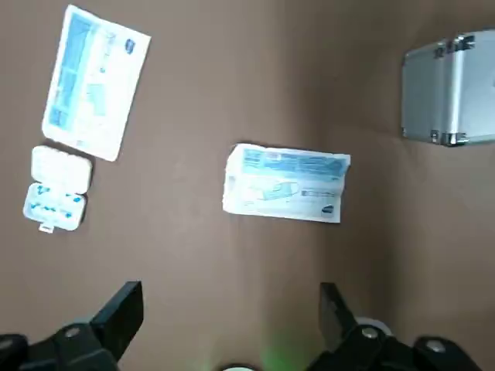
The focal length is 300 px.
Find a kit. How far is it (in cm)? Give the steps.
Pixel: (452, 97)
Edge pixels: (447, 39), (447, 146)
Size in the image = 146 - 39 = 107 px
Real size ~ 15.4 cm
Distance = focal length * real size / size in the image = 300 * 15.4 / 107 = 43.2 cm
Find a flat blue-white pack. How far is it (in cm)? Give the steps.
Pixel: (287, 184)
Edge pixels: (224, 177), (343, 189)
Size in the image = sqrt((343 - 224)**2 + (189 - 177)**2) = 120 px
Real size ~ 24.5 cm
Distance = focal length * real size / size in the image = 300 * 24.5 / 120 = 61.2 cm
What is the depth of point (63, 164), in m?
0.59
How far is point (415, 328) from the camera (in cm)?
71.1
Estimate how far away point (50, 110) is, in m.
0.56
